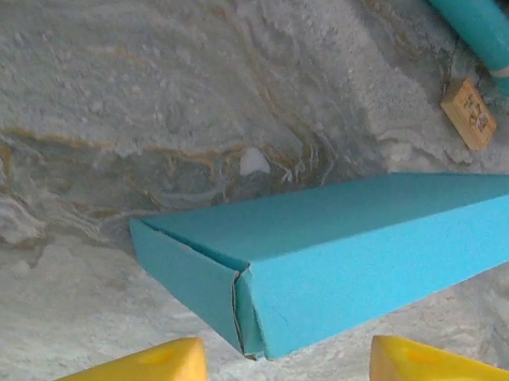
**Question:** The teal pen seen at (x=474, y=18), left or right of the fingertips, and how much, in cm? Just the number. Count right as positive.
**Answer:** 14.8

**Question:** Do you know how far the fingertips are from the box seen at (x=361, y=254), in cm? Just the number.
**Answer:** 5.9

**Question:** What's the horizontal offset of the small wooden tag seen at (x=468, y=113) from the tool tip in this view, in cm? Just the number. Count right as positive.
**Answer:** 15.5

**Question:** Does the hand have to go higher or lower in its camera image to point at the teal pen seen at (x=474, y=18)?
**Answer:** up

